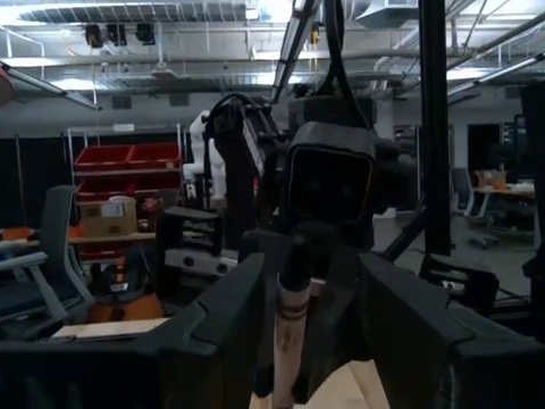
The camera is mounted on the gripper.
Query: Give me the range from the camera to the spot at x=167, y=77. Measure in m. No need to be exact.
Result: 4.7 metres
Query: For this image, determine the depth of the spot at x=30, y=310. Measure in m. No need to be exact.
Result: 1.9 metres
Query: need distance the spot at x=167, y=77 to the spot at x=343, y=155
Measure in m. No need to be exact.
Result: 5.0 metres
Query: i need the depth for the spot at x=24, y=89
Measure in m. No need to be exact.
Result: 4.7 metres
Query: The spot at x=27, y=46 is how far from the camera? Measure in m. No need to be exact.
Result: 4.3 metres
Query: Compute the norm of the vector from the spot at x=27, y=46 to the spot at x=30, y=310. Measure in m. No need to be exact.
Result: 3.7 metres
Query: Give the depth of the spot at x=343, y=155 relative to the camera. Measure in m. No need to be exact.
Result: 0.2 metres
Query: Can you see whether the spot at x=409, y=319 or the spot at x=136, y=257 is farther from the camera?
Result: The spot at x=136, y=257
